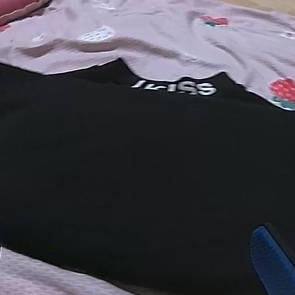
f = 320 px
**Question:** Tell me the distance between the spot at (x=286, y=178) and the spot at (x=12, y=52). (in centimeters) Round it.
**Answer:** around 39 centimeters

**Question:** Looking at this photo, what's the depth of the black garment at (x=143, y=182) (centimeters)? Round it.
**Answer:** around 24 centimeters

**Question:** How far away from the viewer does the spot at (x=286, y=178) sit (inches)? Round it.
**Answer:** around 10 inches

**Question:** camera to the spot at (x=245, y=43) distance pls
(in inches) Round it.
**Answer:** around 19 inches

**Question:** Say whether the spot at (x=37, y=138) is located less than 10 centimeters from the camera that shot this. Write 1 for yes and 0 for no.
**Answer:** 0

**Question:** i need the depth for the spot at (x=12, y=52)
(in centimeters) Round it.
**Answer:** around 41 centimeters

